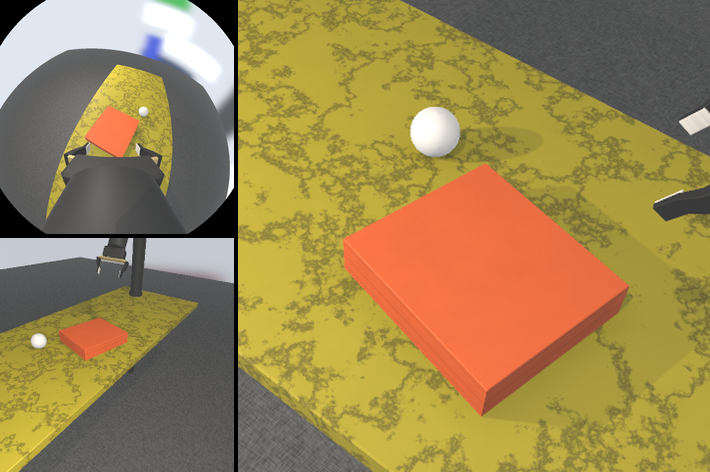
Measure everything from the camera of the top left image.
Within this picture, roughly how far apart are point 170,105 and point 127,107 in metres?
1.502

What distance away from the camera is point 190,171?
80.6 centimetres

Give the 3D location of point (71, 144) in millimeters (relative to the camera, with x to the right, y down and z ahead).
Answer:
(-221, 135, 359)

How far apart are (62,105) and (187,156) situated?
2321 millimetres

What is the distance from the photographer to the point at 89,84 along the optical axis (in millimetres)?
1615

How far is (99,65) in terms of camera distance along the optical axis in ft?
7.110

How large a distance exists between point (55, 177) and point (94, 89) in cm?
153.0

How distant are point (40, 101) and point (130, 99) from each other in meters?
1.869

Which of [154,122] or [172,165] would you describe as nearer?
[154,122]

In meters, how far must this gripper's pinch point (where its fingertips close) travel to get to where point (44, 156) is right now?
1.274

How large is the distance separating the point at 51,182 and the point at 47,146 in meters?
0.493

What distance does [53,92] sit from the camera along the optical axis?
1422 millimetres

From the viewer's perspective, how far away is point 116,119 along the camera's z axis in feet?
1.342

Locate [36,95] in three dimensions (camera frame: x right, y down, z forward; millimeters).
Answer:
(-1925, -505, 1342)

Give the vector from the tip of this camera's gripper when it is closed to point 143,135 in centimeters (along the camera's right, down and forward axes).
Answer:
(14.4, 4.3, 27.1)

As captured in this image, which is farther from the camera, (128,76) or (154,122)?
(128,76)

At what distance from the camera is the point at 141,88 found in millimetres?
642

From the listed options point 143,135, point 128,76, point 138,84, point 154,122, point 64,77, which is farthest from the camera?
point 64,77

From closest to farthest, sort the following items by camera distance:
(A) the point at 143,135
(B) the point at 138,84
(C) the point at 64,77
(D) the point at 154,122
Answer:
1. (A) the point at 143,135
2. (D) the point at 154,122
3. (B) the point at 138,84
4. (C) the point at 64,77

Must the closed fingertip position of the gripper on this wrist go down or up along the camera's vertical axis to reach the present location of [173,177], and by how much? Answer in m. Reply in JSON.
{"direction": "down", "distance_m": 0.789}

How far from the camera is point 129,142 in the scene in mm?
354

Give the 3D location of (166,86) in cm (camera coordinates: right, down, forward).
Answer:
(134.7, -83.6, 194.1)

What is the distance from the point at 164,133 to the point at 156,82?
1.811 feet

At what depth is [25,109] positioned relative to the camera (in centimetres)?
110.8

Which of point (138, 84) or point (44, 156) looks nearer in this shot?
point (138, 84)

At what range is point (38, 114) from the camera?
110.1 centimetres

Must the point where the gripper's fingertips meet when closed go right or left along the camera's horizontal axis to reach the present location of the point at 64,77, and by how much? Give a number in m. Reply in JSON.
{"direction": "left", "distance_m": 1.360}
